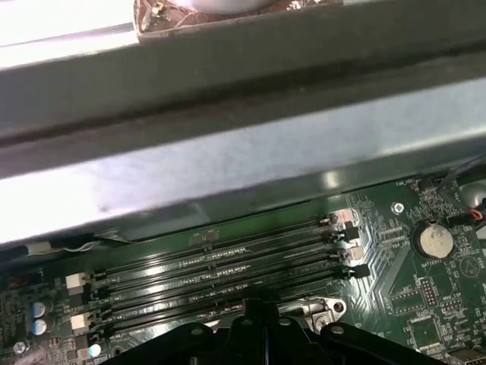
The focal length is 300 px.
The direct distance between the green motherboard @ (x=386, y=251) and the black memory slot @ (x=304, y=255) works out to 2.0 in.
